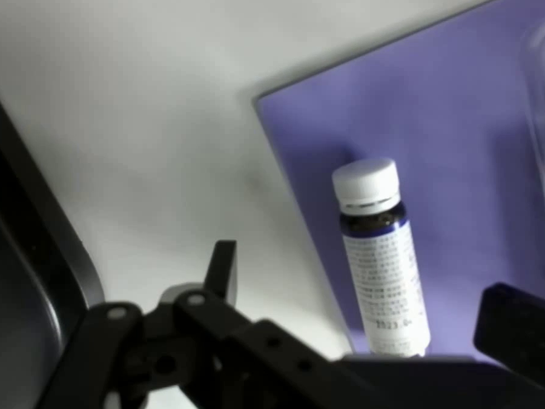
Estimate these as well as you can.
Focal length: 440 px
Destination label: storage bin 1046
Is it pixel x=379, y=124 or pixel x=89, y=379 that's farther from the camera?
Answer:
Pixel x=379, y=124.
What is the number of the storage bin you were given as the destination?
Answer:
The destination is storage bin 1046.
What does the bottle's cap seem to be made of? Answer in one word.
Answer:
Plastic
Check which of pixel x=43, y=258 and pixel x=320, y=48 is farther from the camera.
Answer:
Pixel x=43, y=258.
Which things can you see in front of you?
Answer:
Bottle, purple sheet, pale surface, black object, gripper
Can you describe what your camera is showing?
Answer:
A small bottle with a white cap and a printed label is on a purple sheet over a pale surface, with my black gripper at the bottom of the view and a black object at the left.
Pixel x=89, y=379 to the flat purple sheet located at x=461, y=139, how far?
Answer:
13.8 cm.
